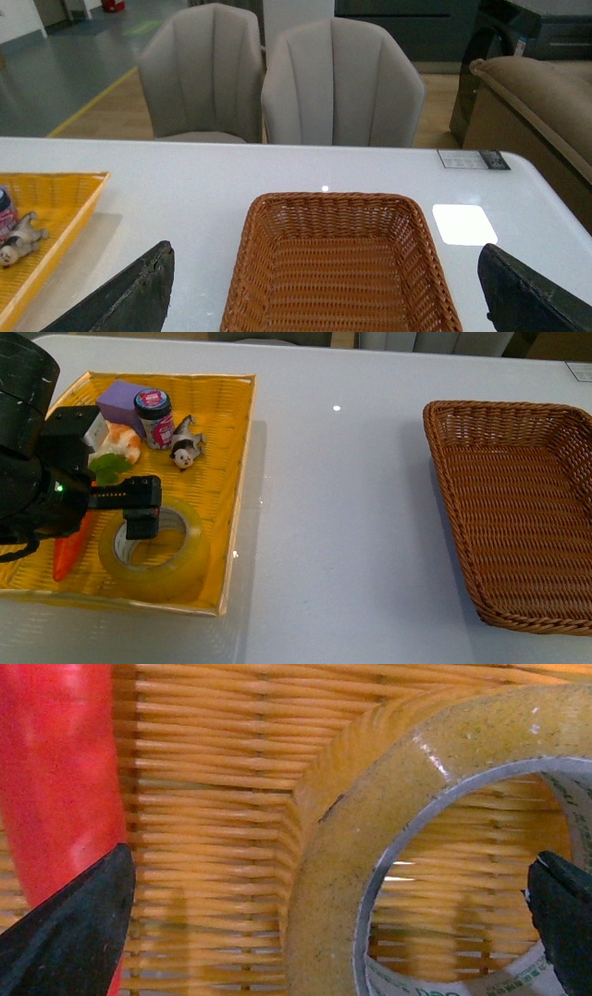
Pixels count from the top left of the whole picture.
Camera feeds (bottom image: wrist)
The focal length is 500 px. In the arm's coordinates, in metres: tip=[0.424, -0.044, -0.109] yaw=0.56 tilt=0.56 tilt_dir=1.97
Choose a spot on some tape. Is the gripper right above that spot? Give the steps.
Tape: at (443, 743)
Where the gripper would land: (325, 866)
Error right in the picture ≈ 0.020 m
Error up in the picture ≈ 0.025 m
Picture right, in the arm's axes = (cos(yaw), sin(yaw)) = (cos(0.56), sin(0.56)) = (0.847, 0.531)
Picture up, in the arm's axes = (-sin(yaw), cos(yaw)) = (-0.531, 0.847)
Move = error right × picture right + error up × picture up = 0.020 × (0.847, 0.531) + 0.025 × (-0.531, 0.847) = (0.004, 0.032) m
Target = tip + move = (0.424, -0.044) + (0.004, 0.032) = (0.428, -0.012) m
Distance to move = √(0.004² + 0.032²) = 0.032 m
Lined up (within 0.02 m)? 0.032 ≥ 0.02, so no
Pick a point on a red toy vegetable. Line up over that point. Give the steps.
Red toy vegetable: at (17, 681)
Where the gripper would land: (325, 866)
Error right in the picture ≈ -0.067 m
Error up in the picture ≈ 0.037 m
Picture right, in the arm's axes = (cos(yaw), sin(yaw)) = (cos(0.56), sin(0.56)) = (0.847, 0.531)
Picture up, in the arm's axes = (-sin(yaw), cos(yaw)) = (-0.531, 0.847)
Move = error right × picture right + error up × picture up = -0.067 × (0.847, 0.531) + 0.037 × (-0.531, 0.847) = (-0.076, -0.004) m
Target = tip + move = (0.424, -0.044) + (-0.076, -0.004) = (0.348, -0.048) m
Distance to move = √((-0.076)² + (-0.004)²) = 0.076 m
Already lined up (within 0.02 m)? 0.076 ≥ 0.02, so no
